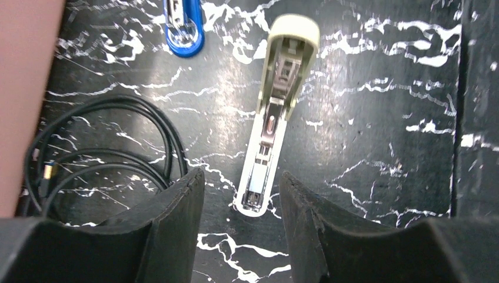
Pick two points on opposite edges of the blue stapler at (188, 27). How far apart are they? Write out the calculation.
Physical span ≈ 3.5 cm
Edges: (166, 29), (202, 27)
Apparent span = √((202 − 166)² + (29 − 27)²) = 36 px
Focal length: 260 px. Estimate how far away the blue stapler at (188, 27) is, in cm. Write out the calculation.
Distance from the camera = focal length × physical span ÷ apparent span = 260 × 3.5 ÷ 36 = 25.3 cm
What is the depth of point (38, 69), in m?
0.238
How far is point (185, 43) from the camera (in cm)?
24.7
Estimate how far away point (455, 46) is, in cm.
23.9
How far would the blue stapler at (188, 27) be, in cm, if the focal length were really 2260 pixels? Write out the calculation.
Distance from the camera = focal length × physical span ÷ apparent span = 2260 × 3.5 ÷ 36 = 219.7 cm
